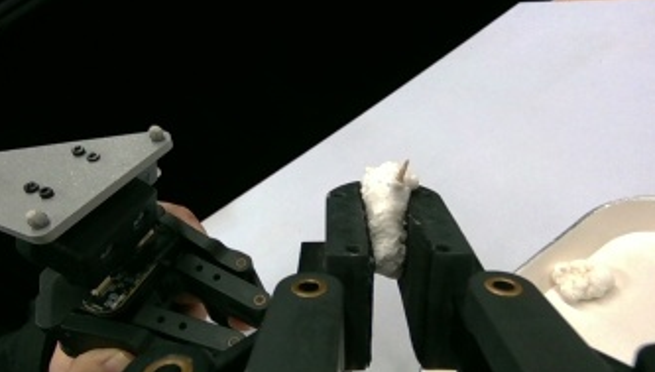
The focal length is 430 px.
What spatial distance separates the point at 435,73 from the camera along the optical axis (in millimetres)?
502

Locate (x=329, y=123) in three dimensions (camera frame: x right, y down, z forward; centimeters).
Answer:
(0.7, -17.6, 120.6)

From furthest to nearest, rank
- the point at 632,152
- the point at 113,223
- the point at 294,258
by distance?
the point at 294,258
the point at 632,152
the point at 113,223

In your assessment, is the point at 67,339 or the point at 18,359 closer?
the point at 67,339

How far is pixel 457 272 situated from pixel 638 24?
0.402 metres

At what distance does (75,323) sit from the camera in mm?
172

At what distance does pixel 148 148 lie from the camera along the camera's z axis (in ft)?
0.548

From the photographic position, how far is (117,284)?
182 mm

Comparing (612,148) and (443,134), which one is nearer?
(612,148)

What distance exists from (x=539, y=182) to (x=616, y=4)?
0.257 meters

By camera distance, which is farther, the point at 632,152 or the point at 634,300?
the point at 632,152

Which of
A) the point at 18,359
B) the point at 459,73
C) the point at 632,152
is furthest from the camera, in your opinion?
the point at 459,73

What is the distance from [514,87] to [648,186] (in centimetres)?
18.1

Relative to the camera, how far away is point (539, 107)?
33.9cm

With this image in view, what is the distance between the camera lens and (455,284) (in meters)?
0.077

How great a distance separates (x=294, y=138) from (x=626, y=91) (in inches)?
37.38

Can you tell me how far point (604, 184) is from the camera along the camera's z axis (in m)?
0.244

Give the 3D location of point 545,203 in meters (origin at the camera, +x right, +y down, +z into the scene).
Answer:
(0.134, 0.011, 0.258)

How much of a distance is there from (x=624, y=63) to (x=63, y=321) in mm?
399

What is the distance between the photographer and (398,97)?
50.5 centimetres

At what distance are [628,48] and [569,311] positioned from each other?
259 millimetres

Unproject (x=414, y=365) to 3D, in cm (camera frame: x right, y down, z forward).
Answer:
(4.5, 9.3, 21.9)

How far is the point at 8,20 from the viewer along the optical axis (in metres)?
0.923
